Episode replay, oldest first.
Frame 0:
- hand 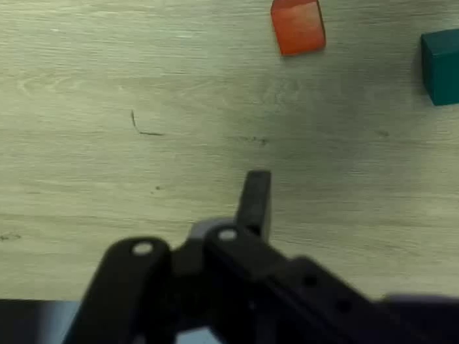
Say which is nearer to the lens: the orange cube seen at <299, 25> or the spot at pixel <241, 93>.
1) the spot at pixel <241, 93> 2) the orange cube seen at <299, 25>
2)
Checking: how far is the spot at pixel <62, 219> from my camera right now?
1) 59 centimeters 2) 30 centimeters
1)
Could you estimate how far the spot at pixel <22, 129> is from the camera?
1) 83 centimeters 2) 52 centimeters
2)
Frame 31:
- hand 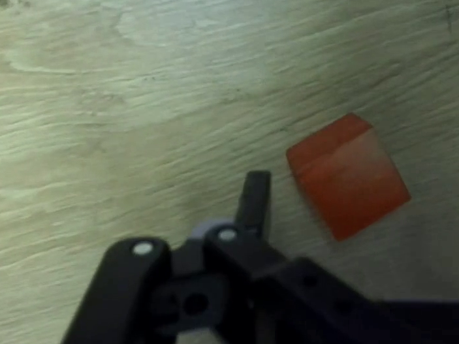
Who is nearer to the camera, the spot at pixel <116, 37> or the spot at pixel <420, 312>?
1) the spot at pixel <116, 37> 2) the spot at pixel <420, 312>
2)
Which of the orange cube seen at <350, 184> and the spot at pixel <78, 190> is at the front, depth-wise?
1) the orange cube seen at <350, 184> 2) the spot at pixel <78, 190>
1)
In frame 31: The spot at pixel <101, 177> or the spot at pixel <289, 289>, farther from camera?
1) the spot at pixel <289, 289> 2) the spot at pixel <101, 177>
2)
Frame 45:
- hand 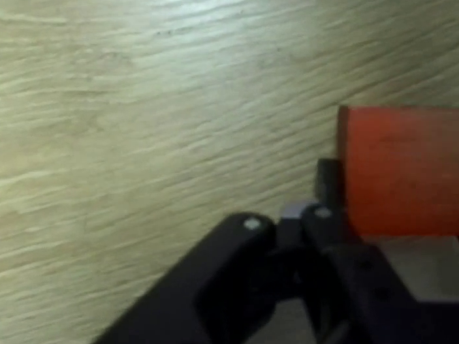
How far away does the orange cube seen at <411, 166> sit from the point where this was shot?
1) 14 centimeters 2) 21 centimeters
1)
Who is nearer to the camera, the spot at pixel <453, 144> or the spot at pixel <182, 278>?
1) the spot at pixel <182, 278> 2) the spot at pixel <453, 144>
1)
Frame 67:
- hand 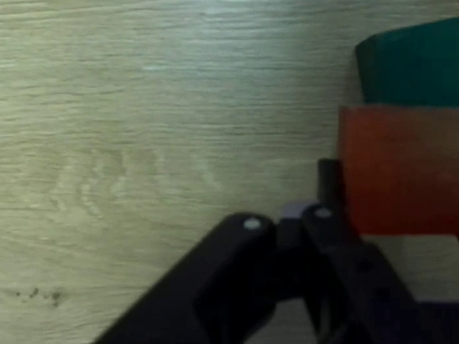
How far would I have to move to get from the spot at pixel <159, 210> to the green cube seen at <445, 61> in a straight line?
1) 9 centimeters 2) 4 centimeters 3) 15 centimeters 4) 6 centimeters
3)
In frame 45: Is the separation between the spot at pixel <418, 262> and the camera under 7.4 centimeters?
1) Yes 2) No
2)
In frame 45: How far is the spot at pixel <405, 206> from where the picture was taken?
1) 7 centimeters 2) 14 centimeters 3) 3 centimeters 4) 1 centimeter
2)
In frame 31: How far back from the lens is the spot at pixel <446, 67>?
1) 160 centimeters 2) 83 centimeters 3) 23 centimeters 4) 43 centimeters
3)
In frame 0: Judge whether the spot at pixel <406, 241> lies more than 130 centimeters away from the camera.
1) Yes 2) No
2)
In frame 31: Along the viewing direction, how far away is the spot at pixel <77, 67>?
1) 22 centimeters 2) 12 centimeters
1)
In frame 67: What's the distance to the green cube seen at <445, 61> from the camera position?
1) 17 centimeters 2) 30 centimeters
1)
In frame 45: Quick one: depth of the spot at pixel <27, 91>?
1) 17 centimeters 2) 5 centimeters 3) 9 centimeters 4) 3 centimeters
1)
